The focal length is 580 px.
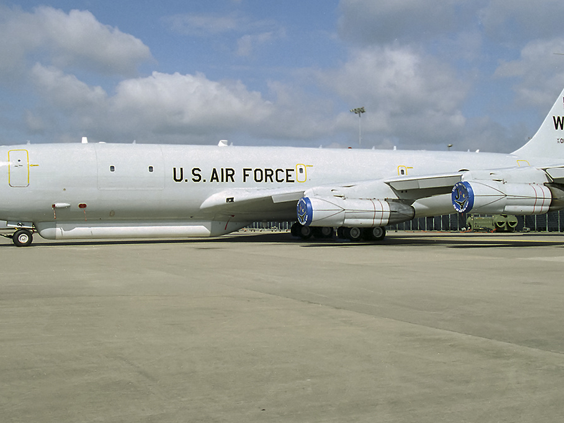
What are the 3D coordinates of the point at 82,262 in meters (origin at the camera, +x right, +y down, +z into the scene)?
(-5.28, 1.34, 15.33)

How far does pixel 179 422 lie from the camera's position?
3540 mm

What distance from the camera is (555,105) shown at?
2772 centimetres

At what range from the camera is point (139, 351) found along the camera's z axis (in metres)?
5.37

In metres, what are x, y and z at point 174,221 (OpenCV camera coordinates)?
(-4.49, 0.43, 24.09)

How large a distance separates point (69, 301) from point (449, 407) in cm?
628

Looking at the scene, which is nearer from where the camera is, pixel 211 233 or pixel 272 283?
pixel 272 283

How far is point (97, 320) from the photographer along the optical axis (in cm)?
696

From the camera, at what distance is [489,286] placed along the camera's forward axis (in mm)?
9777

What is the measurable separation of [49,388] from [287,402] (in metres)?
1.77

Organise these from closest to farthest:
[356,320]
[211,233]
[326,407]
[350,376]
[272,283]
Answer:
[326,407]
[350,376]
[356,320]
[272,283]
[211,233]

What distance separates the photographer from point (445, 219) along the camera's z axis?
2138 inches

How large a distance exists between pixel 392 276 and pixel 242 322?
536cm

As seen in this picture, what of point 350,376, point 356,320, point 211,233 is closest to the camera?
point 350,376

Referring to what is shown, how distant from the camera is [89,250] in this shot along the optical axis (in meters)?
20.5

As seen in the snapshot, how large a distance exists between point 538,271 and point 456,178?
10.0 metres

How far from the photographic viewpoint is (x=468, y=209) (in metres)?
20.6

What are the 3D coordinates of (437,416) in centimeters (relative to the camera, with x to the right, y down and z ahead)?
(97, 127, 363)

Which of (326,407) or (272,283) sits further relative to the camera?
(272,283)

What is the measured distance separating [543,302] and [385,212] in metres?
15.1

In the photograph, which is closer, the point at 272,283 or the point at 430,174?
the point at 272,283

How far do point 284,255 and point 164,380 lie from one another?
505 inches

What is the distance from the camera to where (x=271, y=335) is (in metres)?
6.08
